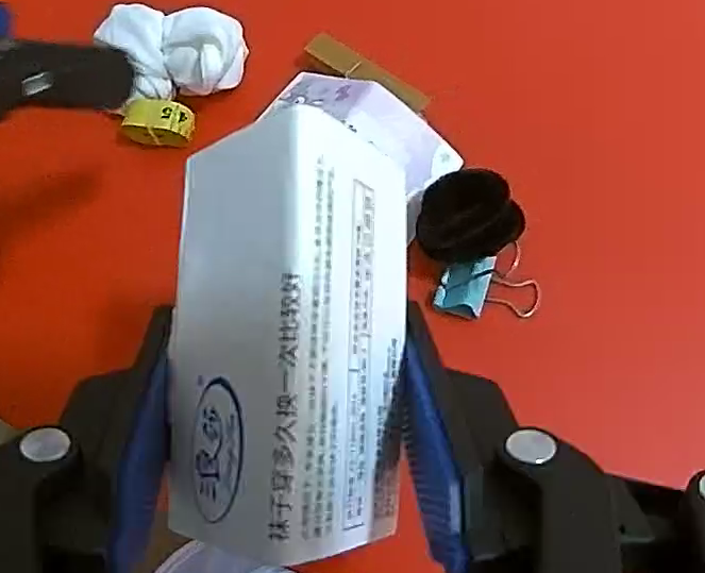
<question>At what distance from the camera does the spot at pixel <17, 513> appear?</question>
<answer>I'd estimate 66mm.</answer>
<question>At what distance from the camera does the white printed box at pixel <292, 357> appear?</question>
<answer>I'd estimate 97mm.</answer>
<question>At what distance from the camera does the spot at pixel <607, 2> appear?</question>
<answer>I'd estimate 264mm.</answer>
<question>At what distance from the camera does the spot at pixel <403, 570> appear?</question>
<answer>I'd estimate 183mm.</answer>
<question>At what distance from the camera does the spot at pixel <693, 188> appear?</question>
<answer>I'd estimate 222mm.</answer>
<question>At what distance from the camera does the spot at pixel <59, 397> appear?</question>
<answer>I'd estimate 216mm.</answer>
